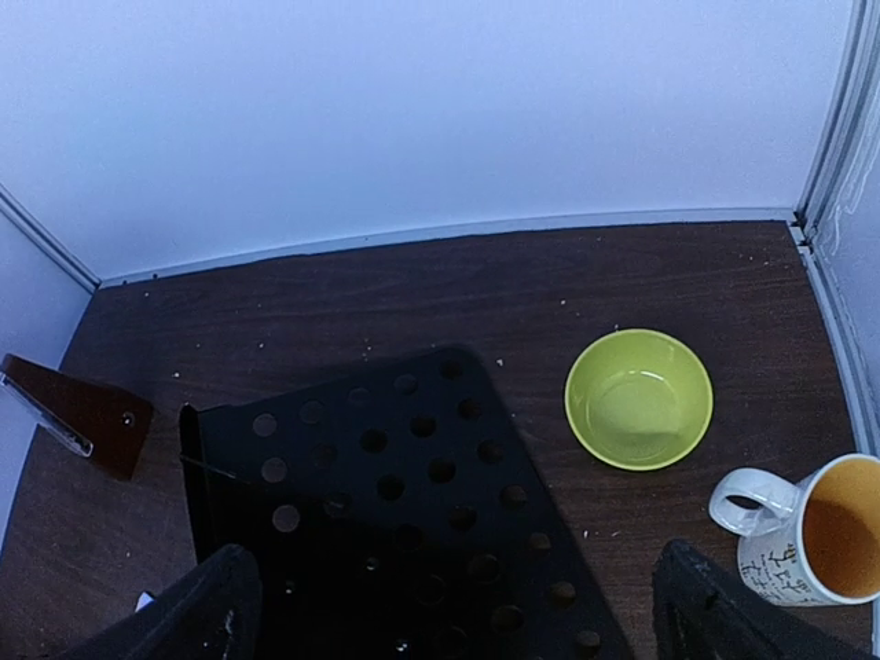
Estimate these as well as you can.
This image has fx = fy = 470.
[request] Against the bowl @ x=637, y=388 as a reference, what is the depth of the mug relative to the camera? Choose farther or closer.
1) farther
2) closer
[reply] 2) closer
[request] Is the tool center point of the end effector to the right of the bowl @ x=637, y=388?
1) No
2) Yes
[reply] 1) No
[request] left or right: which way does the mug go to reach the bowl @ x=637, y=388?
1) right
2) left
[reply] 2) left
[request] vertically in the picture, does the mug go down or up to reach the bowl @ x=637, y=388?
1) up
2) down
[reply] 1) up
